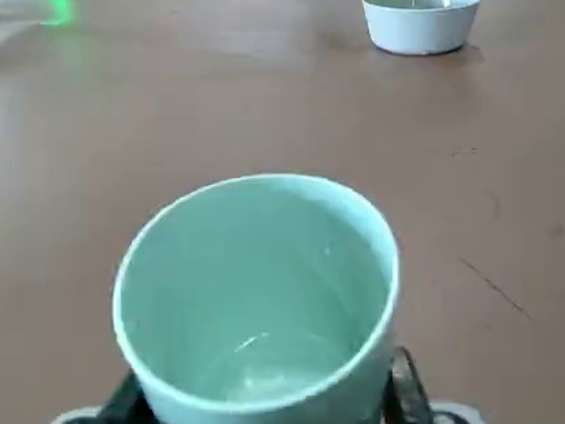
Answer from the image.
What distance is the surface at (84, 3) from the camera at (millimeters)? ~838 millimeters.
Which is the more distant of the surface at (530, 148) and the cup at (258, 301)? The surface at (530, 148).
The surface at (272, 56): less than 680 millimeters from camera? Yes.
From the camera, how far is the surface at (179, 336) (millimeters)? ~150 millimeters.
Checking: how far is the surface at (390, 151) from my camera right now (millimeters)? ~343 millimeters.
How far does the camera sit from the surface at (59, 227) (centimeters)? ~29.7 centimeters.
